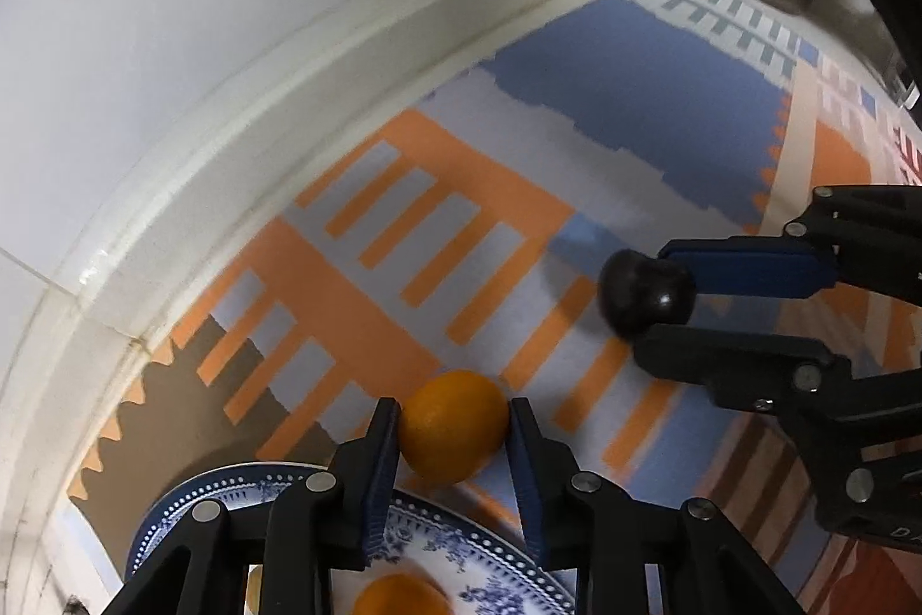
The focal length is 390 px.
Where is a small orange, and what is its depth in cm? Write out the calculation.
Position in the image: (454, 426)
Edge pixels: (409, 466), (496, 385)
Apparent span = √((496 − 409)² + (466 − 385)²) = 119 px
Actual span ≈ 3.5 cm
Depth = focal length × actual span / apparent span = 390 × 3.5 / 119 = 11.5 cm
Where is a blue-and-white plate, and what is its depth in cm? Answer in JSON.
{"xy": [457, 528], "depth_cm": 10.7}
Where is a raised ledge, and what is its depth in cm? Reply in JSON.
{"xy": [216, 146], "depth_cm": 14.6}
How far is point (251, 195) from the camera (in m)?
0.175
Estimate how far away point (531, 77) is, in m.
0.194
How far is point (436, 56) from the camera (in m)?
0.206
